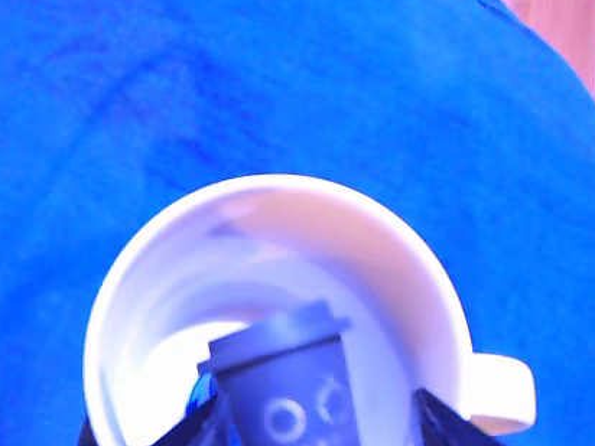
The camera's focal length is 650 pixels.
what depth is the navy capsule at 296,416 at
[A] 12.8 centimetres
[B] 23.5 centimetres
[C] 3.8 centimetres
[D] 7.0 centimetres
A
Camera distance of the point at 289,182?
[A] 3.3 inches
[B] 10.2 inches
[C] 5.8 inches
C
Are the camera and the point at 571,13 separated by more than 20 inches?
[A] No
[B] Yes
A
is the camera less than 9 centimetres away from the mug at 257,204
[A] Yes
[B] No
B
